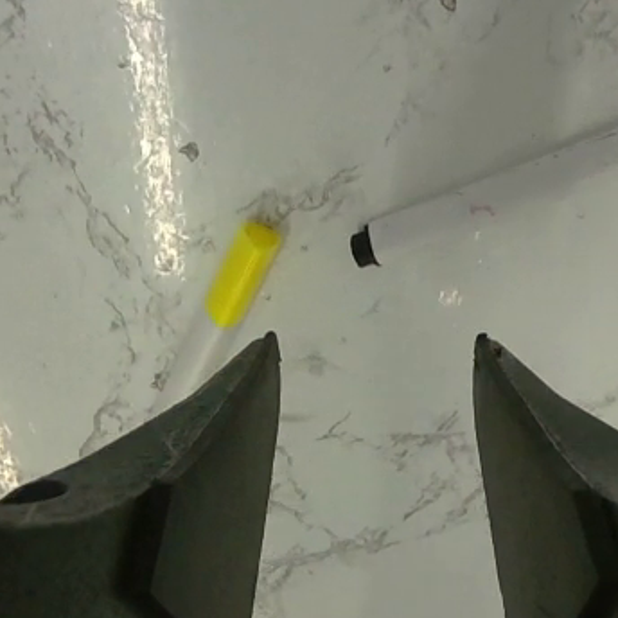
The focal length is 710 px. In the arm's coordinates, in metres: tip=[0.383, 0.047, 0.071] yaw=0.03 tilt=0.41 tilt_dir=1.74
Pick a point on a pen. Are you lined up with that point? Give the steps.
Pen: pixel (584, 162)
Where the gripper would land: (387, 258)
Offset right in the picture: about 0.051 m
Offset up in the picture: about 0.026 m
Picture right, in the arm's axes = (cos(yaw), sin(yaw)) = (cos(0.03), sin(0.03)) = (1.000, 0.030)
Picture up, in the arm's axes = (-sin(yaw), cos(yaw)) = (-0.030, 1.000)
Move = offset right * picture right + offset up * picture up = 0.051 * (1.000, 0.030) + 0.026 * (-0.030, 1.000) = (0.050, 0.028) m
New position = tip + move = (0.383, 0.047) + (0.050, 0.028) = (0.433, 0.075) m
Distance to move = sqrt(0.050^2 + 0.028^2) = 0.057 m
Lined up (within 0.02 m)? 0.057 >= 0.02, so no
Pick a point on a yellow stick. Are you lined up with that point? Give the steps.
Yellow stick: pixel (239, 277)
Where the gripper would land: (387, 258)
Offset right in the picture: about -0.041 m
Offset up in the picture: about -0.008 m
Picture right, in the arm's axes = (cos(yaw), sin(yaw)) = (cos(0.03), sin(0.03)) = (1.000, 0.030)
Picture up, in the arm's axes = (-sin(yaw), cos(yaw)) = (-0.030, 1.000)
Move = offset right * picture right + offset up * picture up = -0.041 * (1.000, 0.030) + (-0.008) * (-0.030, 1.000) = (-0.041, -0.009) m
New position = tip + move = (0.383, 0.047) + (-0.041, -0.009) = (0.342, 0.038) m
Distance to move = sqrt((-0.041)^2 + (-0.009)^2) = 0.042 m
Lined up (within 0.02 m)? 0.042 >= 0.02, so no
